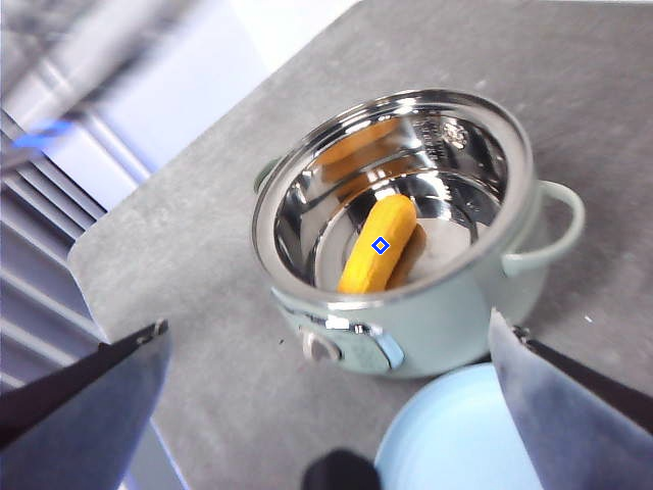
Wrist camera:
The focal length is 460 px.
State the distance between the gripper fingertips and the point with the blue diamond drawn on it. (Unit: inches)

11.1 inches

